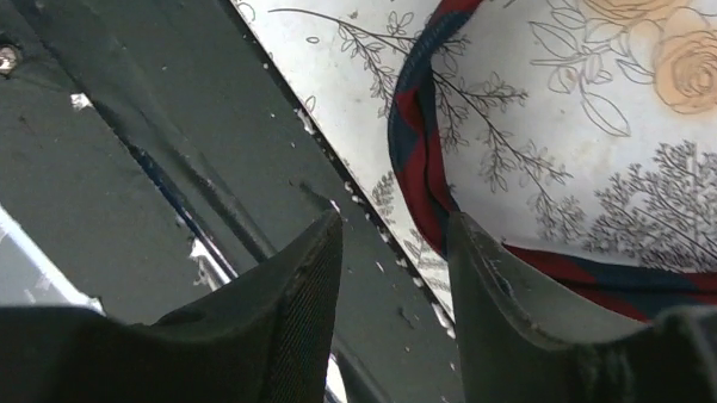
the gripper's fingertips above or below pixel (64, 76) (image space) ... below
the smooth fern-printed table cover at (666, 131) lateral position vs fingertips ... right by 3.5 inches
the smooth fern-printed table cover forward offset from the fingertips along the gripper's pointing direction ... 1.3 inches
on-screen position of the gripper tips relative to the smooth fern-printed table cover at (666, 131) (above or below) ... below
